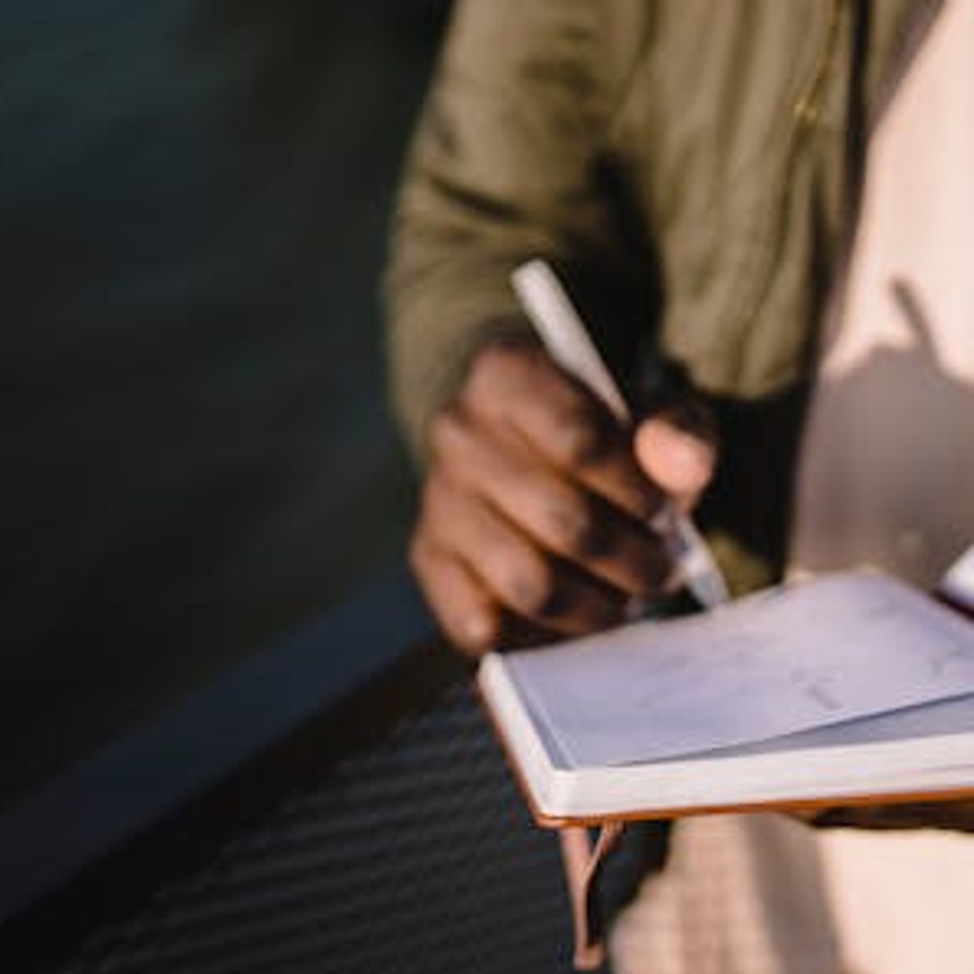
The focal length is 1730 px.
what depth is the spot at pixel column 818, row 11 at
Measure in cm. Answer: about 47 centimetres
The spot at pixel column 562, row 109 is how far from the camera? Measure in cm. Answer: about 54 centimetres
Checking: how far is the spot at pixel column 106, row 860 from my camera right now? Measure in cm. Answer: about 46 centimetres
What is the depth value of the pen at column 608, row 395? Measure in cm. Answer: about 45 centimetres
